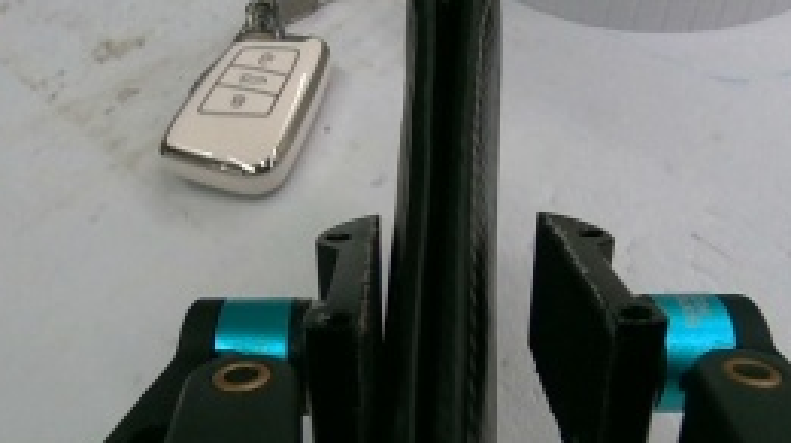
- If this photo were printed and then turned round through a full circle, which side would the key fob be on, left or right?
[A] left [B] right
- A
- Were the black leather wallet swapped with the key fob, would the black leather wallet move toward the left side of the frame?
[A] no [B] yes
- B
- Suppose a depth-based mist overlay is applied to the picture. Which of the black leather wallet or the key fob would be hidden more by the mist?
[A] the key fob [B] the black leather wallet
- A
